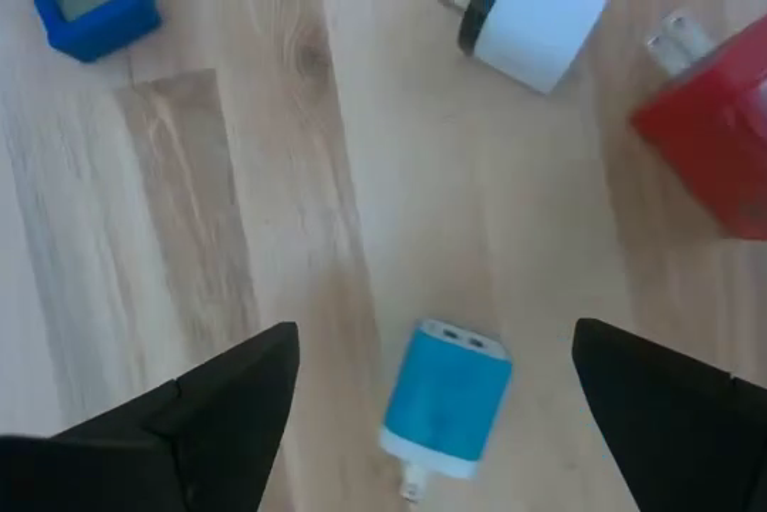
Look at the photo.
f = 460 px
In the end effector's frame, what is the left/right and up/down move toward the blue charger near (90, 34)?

Jog 119 mm to the left and 75 mm up.

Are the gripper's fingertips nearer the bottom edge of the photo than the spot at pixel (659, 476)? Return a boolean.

False.

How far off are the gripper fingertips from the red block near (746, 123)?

The fingertips are 94 mm from the red block near (746, 123).

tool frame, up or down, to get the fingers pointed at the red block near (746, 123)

In the tool frame, the vertical direction toward the red block near (746, 123) is up.

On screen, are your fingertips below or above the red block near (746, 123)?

In the photo, the fingertips are below the red block near (746, 123).

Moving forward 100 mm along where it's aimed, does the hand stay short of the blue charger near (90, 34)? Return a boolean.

False

